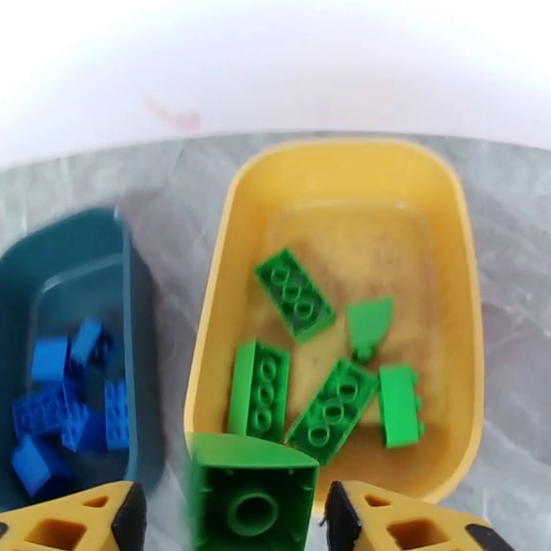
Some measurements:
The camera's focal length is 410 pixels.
[request] If I push the yellow container at [372, 211] from its left side, will it move away from the centre or toward the centre of the photo?
[reply] away from the centre
[request] The yellow container at [372, 211] should sit in the middle of the final image. Trimming is not allowed, only adding canvas: which side, left or right?
[reply] right
